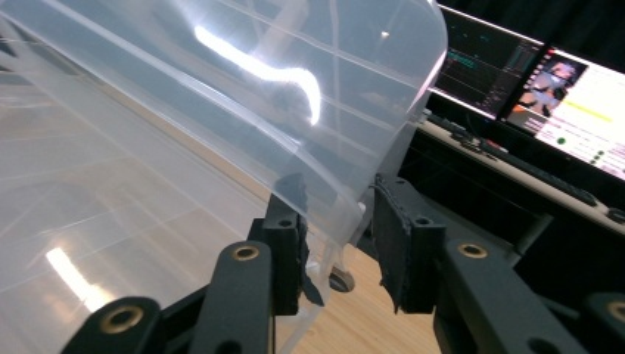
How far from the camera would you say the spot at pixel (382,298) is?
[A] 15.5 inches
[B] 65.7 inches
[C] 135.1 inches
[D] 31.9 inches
[A]
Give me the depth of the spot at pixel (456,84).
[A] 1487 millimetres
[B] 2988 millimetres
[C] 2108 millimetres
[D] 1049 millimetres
[A]
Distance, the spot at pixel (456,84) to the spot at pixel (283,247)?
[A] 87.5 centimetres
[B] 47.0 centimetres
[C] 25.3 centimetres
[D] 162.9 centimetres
[D]
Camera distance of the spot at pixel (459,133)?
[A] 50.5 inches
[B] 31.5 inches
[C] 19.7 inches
[A]
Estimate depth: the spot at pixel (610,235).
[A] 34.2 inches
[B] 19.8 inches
[A]
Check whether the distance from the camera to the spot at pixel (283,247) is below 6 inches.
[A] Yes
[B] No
[A]
